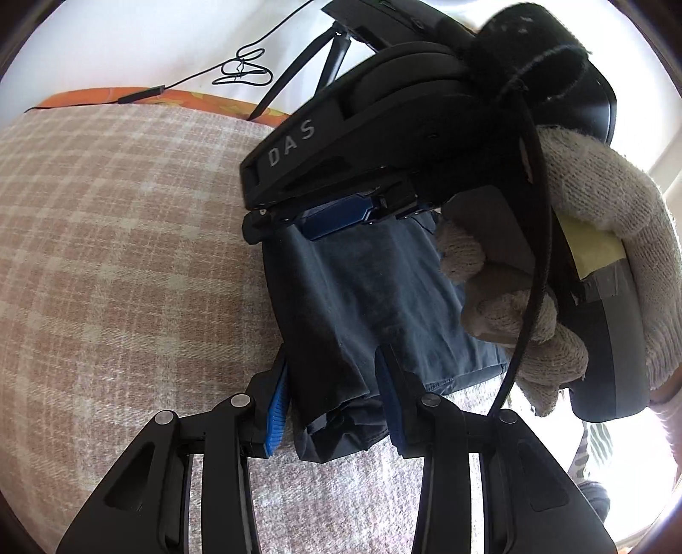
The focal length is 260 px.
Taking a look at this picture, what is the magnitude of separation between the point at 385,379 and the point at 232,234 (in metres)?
0.14

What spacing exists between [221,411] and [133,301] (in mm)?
96

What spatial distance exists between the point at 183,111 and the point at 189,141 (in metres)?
0.07

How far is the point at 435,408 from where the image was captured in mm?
72

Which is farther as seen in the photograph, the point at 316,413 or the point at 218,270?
the point at 218,270

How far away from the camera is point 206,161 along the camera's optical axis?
7.84 inches

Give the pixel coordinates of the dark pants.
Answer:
[362, 298]

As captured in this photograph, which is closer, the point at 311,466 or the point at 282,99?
the point at 311,466

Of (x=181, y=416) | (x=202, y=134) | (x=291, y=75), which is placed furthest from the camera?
(x=291, y=75)

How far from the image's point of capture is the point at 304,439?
0.362ft

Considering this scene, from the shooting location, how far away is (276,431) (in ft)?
0.25

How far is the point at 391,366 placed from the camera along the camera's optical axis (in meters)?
0.10

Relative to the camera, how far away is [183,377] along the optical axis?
0.368ft

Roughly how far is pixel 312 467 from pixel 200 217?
0.18 metres

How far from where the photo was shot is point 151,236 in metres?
0.14

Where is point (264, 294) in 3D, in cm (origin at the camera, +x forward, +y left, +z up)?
(16.4, 4.6, -0.7)

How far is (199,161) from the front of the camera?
7.70 inches

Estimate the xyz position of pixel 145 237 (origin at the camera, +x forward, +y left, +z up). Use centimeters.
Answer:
(13.7, 12.5, 3.0)
